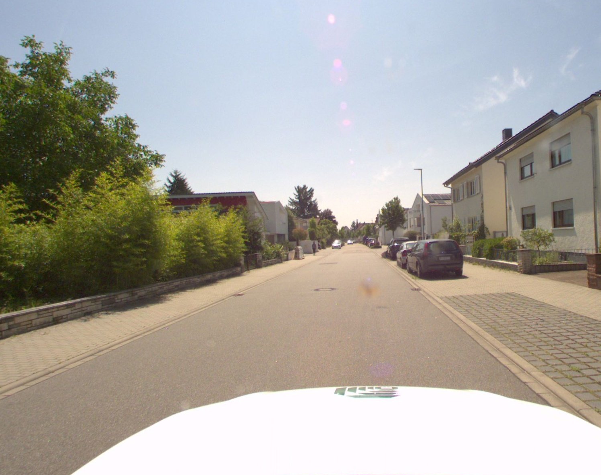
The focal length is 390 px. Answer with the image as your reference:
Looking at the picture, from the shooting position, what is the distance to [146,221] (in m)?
12.4

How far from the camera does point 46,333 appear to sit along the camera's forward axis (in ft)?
26.9

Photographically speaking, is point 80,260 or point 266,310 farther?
point 80,260

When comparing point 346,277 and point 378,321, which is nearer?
point 378,321

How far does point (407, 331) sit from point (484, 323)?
4.89ft

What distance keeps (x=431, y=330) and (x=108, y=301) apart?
832 cm

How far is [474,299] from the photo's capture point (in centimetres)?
919

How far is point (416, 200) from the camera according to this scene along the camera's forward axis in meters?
76.0

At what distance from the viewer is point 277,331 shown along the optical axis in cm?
711

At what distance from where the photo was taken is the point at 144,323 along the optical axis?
29.0 ft

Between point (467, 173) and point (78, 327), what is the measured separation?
27367mm

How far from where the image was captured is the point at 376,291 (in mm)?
11797

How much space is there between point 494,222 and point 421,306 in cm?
2108

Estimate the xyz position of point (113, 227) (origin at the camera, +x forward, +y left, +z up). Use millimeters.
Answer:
(12068, 5138, 283)

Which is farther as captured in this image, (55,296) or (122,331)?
(55,296)

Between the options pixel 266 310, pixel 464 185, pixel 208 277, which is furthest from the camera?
pixel 464 185

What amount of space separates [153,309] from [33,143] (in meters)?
10.3

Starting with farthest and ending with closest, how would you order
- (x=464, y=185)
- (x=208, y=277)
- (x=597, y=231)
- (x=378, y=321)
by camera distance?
(x=464, y=185), (x=208, y=277), (x=597, y=231), (x=378, y=321)

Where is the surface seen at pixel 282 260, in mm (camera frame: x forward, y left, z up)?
(32228, 1185, -1791)

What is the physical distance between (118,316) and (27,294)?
280 centimetres

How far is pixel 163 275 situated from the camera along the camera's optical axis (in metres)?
14.3

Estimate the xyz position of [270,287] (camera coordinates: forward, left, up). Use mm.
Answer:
(14814, 984, -1839)

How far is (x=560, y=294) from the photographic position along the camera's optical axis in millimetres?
8840
